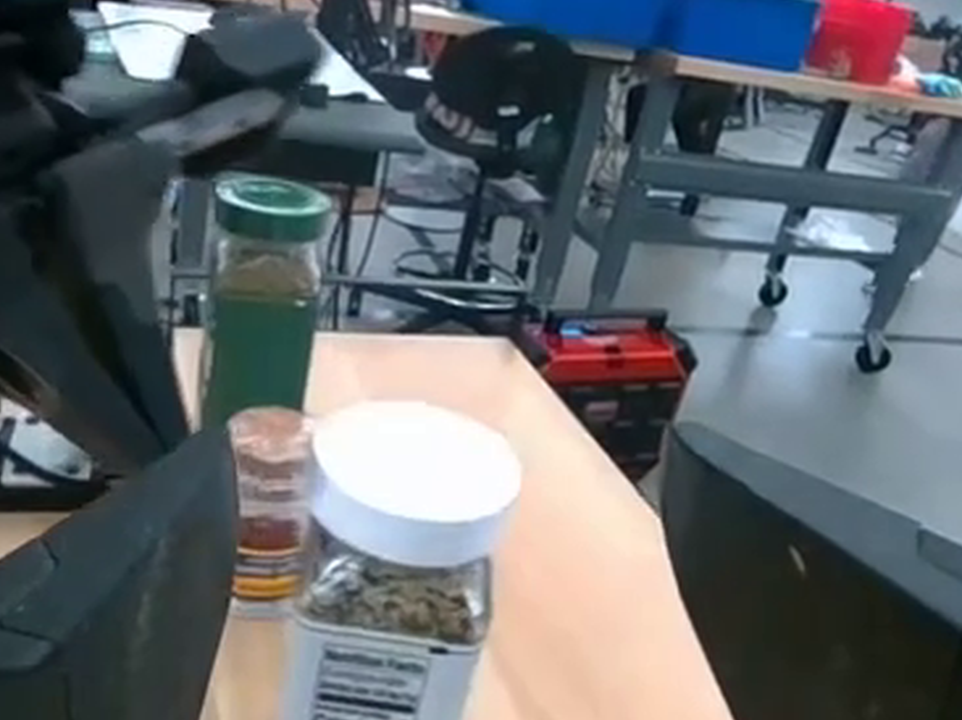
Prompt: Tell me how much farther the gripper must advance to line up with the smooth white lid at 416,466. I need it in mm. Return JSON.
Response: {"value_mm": 65}

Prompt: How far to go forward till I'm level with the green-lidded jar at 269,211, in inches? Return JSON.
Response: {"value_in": 8.7}

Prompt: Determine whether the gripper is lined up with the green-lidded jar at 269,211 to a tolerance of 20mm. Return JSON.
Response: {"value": false}

